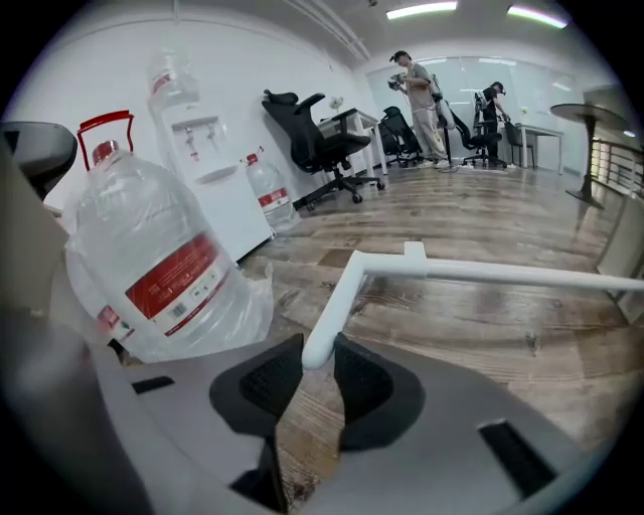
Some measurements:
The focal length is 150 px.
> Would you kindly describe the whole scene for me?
This is a wide-angle view of a bright office with white walls and a wood-look floor, seen from just behind a gripper holding a white pipe-like object. Large water bottles and a dispenser stand on the left, with office chairs and desks further back. Two people are standing in the background.
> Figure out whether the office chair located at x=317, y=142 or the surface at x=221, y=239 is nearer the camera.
the surface at x=221, y=239
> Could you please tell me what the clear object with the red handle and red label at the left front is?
It is a large clear plastic water bottle wrapped in plastic.
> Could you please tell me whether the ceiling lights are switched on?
Yes, they are on.
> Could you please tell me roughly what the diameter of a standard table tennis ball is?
A standard table tennis ball is about 40 millimetres in diameter.
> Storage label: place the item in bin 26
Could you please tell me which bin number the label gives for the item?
Bin 26.
